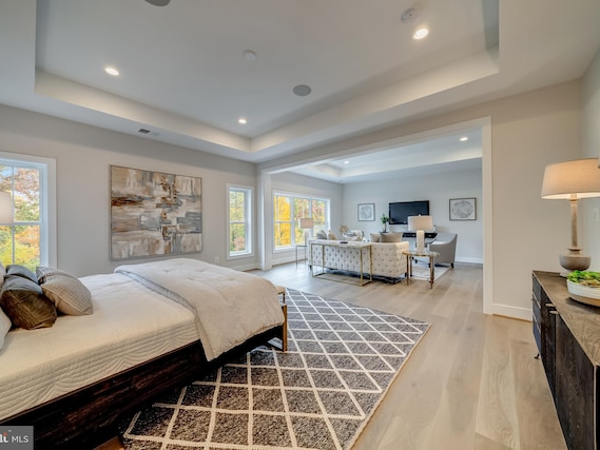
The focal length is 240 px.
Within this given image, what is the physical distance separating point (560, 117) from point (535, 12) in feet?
4.92

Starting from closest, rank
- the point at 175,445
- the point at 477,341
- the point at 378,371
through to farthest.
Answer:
1. the point at 175,445
2. the point at 378,371
3. the point at 477,341

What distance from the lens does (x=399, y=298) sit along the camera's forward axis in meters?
3.84

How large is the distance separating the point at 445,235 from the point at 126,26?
7.40 m

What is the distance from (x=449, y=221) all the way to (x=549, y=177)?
626cm

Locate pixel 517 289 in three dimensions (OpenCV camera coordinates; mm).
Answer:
(2673, 794, 3007)

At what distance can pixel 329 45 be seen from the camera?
2.45 m

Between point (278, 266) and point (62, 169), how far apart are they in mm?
4705

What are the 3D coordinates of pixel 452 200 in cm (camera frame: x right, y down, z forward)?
(465, -74, 742)

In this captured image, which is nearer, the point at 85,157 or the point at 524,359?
the point at 524,359

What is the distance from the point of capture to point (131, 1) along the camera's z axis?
1908 millimetres

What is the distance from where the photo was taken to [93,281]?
2.38m

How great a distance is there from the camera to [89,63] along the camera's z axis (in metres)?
2.63

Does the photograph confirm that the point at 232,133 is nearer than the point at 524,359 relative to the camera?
No

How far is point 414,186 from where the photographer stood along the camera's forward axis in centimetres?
813

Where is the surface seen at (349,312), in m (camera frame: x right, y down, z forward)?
(0.66, 1.18, 3.26)

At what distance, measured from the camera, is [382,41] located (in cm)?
241

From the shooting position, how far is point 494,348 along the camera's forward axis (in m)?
2.35

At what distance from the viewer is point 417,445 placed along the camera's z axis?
136 centimetres

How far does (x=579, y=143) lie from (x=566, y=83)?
689 millimetres

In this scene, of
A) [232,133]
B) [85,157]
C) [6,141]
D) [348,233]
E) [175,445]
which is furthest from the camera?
[348,233]

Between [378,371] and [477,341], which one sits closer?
[378,371]

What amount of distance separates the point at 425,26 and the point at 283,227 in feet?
18.5
